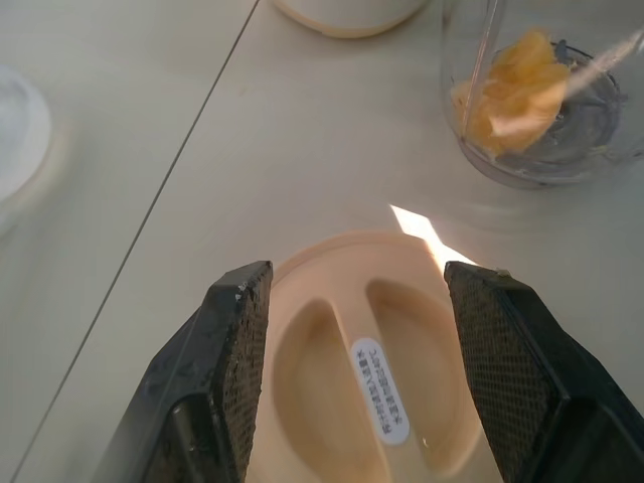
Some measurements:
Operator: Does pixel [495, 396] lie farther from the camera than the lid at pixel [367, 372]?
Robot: no
